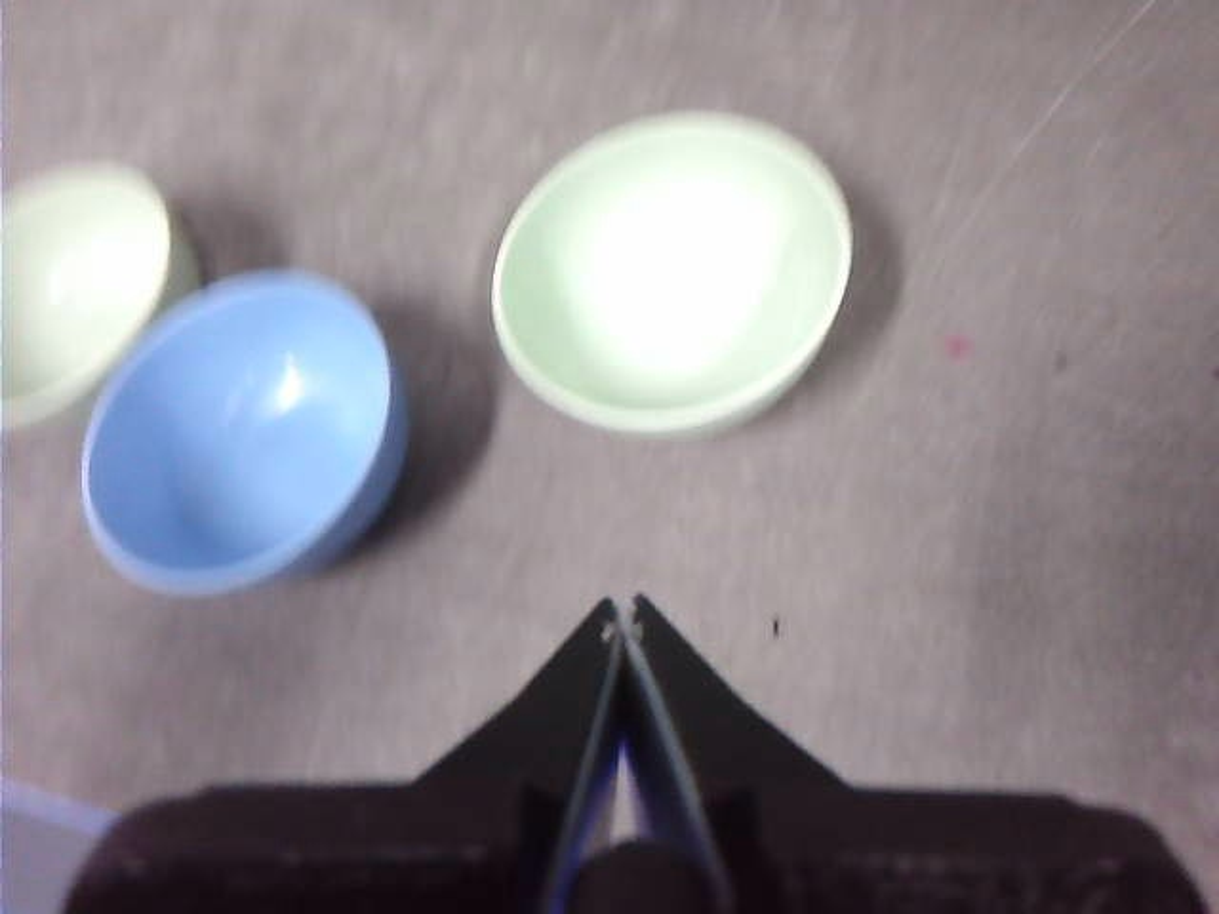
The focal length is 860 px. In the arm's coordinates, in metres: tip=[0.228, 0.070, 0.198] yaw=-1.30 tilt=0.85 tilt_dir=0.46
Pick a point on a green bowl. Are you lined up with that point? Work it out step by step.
Green bowl: pixel (671, 267)
Where the gripper would land if lowered vertically: (735, 764)
Error right in the picture: about -0.017 m
Error up in the picture: about 0.206 m
Picture right, in the arm's axes = (cos(yaw), sin(yaw)) = (cos(-1.30), sin(-1.30)) = (0.267, -0.964)
Picture up, in the arm's axes = (-sin(yaw), cos(yaw)) = (0.964, 0.267)
Move = error right * picture right + error up * picture up = -0.017 * (0.267, -0.964) + 0.206 * (0.964, 0.267) = (0.194, 0.071) m
Goal = tip + move = (0.228, 0.070) + (0.194, 0.071) = (0.422, 0.141) m
Length of the move = sqrt(0.194^2 + 0.071^2) = 0.207 m
Lined up (within 0.02 m)? 0.207 >= 0.02, so no
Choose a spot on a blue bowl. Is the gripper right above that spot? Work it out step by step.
Blue bowl: pixel (239, 429)
Where the gripper would land if lowered vertically: (735, 764)
Error right in the picture: about -0.224 m
Error up in the picture: about 0.151 m
Picture right, in the arm's axes = (cos(yaw), sin(yaw)) = (cos(-1.30), sin(-1.30)) = (0.267, -0.964)
Picture up, in the arm's axes = (-sin(yaw), cos(yaw)) = (0.964, 0.267)
Move = error right * picture right + error up * picture up = -0.224 * (0.267, -0.964) + 0.151 * (0.964, 0.267) = (0.086, 0.256) m
Goal = tip + move = (0.228, 0.070) + (0.086, 0.256) = (0.314, 0.326) m
Length of the move = sqrt(0.086^2 + 0.256^2) = 0.270 m
Lined up (within 0.02 m)? 0.270 >= 0.02, so no
